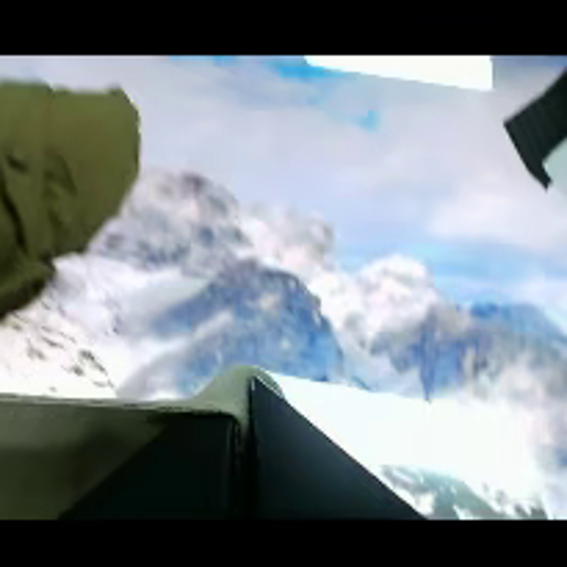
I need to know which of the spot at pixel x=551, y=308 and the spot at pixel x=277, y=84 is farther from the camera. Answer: The spot at pixel x=277, y=84 is further.
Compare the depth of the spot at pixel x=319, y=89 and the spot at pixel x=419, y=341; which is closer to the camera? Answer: The spot at pixel x=419, y=341 is closer to the camera.
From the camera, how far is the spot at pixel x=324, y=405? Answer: Looks like 70.3 centimetres.
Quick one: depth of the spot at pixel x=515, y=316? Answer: That's 76.5 centimetres.
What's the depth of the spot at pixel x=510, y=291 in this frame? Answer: About 78.2 centimetres from the camera.
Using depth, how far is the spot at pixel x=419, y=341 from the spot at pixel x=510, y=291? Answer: About 13.3 centimetres.
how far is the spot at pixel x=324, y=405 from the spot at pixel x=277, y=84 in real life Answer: About 50.3 centimetres, straight-line.
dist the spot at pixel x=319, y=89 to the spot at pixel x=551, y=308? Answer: My estimate is 44.8 centimetres.
